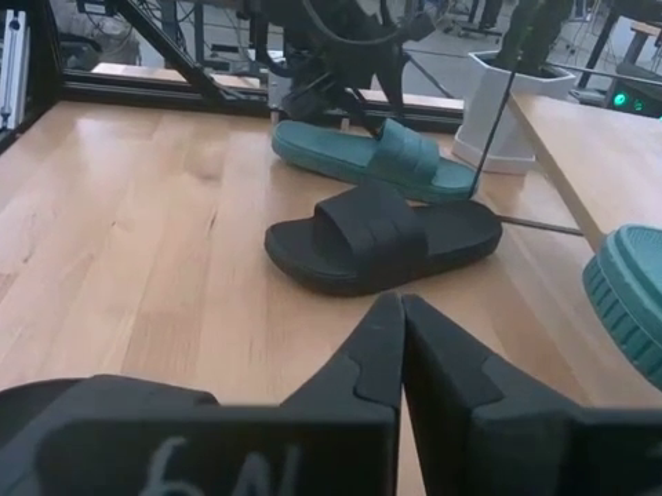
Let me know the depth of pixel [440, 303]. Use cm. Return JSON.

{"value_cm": 39.3}

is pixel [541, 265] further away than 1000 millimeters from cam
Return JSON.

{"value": false}

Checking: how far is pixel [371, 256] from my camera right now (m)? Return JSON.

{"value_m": 0.373}

